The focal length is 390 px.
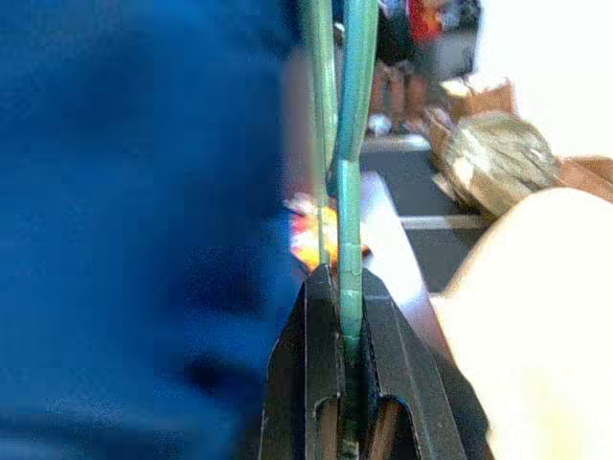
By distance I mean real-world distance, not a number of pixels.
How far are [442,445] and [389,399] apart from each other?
0.010 m

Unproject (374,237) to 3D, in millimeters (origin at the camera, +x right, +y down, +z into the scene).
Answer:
(100, 17, 568)

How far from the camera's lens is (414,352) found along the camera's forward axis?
2.83 inches

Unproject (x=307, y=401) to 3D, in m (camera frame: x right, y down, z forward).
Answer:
(0.000, 0.029, 0.064)

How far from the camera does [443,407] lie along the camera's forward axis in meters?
0.064

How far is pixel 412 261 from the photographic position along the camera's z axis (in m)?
0.506

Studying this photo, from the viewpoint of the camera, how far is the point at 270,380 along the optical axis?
0.067m

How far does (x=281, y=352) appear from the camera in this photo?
0.235 feet

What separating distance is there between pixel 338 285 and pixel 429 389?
0.026 meters

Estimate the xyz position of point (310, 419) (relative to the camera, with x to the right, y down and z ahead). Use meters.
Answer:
(0.001, 0.031, 0.061)

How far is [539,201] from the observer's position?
54.8 cm

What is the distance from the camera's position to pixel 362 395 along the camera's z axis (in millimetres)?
73

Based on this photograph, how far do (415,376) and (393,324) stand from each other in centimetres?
1.1

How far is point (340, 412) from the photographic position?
6.5cm

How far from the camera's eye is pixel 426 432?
6.0 centimetres

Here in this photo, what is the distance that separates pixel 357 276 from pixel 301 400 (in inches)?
1.07

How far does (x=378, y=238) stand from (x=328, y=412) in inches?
20.12

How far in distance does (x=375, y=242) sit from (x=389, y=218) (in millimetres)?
82
